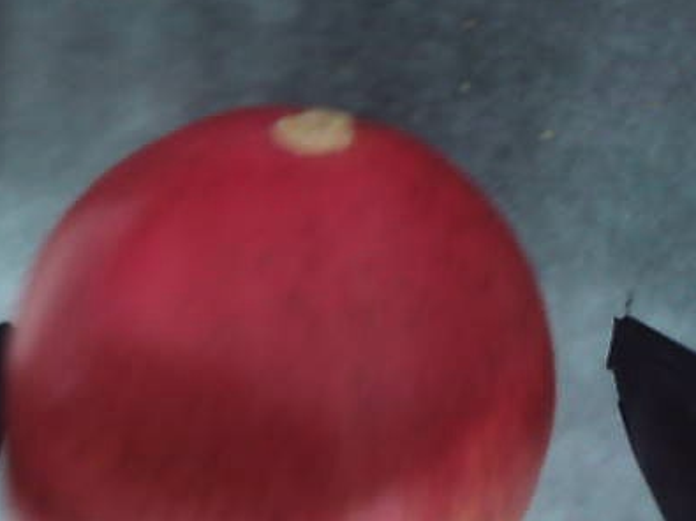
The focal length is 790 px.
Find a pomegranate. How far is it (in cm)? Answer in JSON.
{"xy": [275, 352], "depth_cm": 8.5}
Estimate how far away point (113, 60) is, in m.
0.157
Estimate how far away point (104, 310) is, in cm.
8.9
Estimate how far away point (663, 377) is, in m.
0.098
